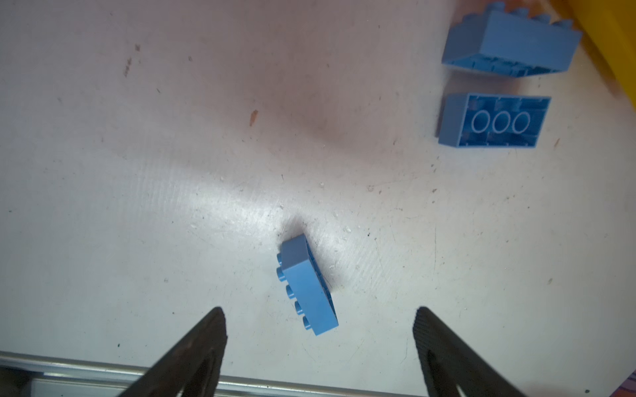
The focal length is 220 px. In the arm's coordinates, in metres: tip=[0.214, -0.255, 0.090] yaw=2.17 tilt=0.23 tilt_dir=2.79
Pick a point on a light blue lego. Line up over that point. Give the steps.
Light blue lego: at (482, 119)
Where the gripper would land: (297, 228)
Gap right in the image ≈ 0.122 m
Gap up in the image ≈ 0.075 m
Image right, in the arm's axes = (cos(yaw), sin(yaw)) = (cos(2.17), sin(2.17)) = (-0.564, 0.826)
Image up, in the arm's axes = (-sin(yaw), cos(yaw)) = (-0.826, -0.564)
Move = gap right × image right + gap up × image up = 0.122 × (-0.564, 0.826) + 0.075 × (-0.826, -0.564) = (-0.131, 0.058) m
New position = tip + move = (0.214, -0.255) + (-0.131, 0.058) = (0.083, -0.197) m
Length of the move = √((-0.131)² + 0.058²) = 0.143 m
Lined up to begin with (within 0.02 m)? 0.143 ≥ 0.02, so no
